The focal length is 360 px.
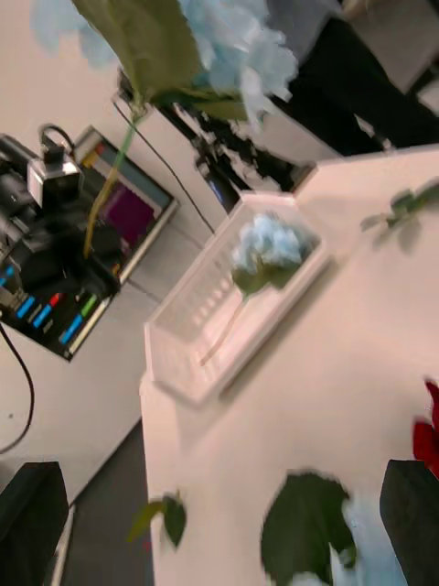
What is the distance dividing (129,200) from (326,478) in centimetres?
195.4

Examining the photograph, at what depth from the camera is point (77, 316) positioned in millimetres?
1846

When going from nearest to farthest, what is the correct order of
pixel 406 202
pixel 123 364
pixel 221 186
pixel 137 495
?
pixel 406 202 → pixel 221 186 → pixel 137 495 → pixel 123 364

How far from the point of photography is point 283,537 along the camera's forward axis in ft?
0.824

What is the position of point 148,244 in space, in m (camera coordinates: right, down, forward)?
(-0.378, -0.287, 2.058)

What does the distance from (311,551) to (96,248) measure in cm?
32.3

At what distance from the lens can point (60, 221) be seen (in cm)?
36.6

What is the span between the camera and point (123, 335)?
2459 mm

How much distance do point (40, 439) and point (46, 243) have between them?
8.853 feet

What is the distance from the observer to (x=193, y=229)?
2.290m

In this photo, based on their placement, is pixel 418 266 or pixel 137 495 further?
pixel 137 495

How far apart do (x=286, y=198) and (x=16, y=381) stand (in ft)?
8.025

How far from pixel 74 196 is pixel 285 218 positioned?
1.183 ft

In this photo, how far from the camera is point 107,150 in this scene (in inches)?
78.47

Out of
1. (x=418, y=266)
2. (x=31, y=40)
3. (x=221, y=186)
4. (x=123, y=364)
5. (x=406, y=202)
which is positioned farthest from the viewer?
(x=123, y=364)

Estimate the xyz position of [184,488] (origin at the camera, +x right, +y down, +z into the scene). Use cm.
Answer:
(-4.6, 29.3, 54.0)

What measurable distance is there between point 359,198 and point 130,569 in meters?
2.060

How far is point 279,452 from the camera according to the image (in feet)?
1.410

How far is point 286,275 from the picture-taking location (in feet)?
2.054

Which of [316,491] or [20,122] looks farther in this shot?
[20,122]

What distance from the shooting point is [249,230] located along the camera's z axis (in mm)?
682

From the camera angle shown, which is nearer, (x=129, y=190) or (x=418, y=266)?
(x=418, y=266)

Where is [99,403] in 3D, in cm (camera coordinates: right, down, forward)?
(-83.4, 78.7, 258.6)
